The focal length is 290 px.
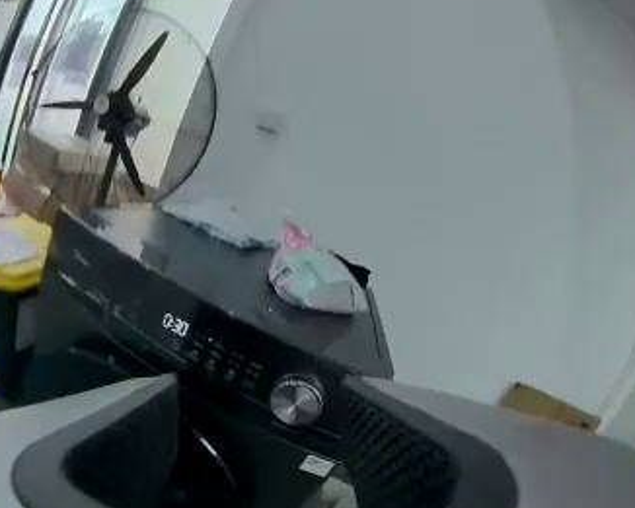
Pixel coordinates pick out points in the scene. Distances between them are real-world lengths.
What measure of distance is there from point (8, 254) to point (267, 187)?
941 millimetres

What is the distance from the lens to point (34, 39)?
4.753ft

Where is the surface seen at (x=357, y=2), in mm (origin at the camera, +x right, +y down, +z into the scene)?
(204, -1004, 981)

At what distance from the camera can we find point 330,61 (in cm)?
103.7

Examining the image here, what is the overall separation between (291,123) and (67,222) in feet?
2.99

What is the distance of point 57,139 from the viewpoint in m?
0.98

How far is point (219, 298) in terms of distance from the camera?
371mm

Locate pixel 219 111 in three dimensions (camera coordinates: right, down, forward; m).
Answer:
(-0.398, -0.603, 1.111)

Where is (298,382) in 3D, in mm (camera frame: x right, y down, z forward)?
(-19, 153, 336)

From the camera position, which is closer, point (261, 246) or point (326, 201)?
point (261, 246)

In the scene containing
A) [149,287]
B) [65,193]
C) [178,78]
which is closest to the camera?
[149,287]

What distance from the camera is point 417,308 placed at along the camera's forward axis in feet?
3.79

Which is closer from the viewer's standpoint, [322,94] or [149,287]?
[149,287]

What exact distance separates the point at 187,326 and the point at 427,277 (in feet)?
3.21

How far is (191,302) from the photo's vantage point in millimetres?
352

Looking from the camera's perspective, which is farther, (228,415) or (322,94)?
(322,94)

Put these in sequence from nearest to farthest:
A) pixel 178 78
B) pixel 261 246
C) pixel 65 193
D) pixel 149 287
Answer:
pixel 149 287, pixel 261 246, pixel 178 78, pixel 65 193

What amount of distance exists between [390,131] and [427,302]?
0.67m

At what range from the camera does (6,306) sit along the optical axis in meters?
0.54

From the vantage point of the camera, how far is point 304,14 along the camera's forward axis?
101.0 cm

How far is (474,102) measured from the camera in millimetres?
1007

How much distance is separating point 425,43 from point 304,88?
50.8 centimetres

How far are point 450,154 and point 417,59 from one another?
0.39 metres
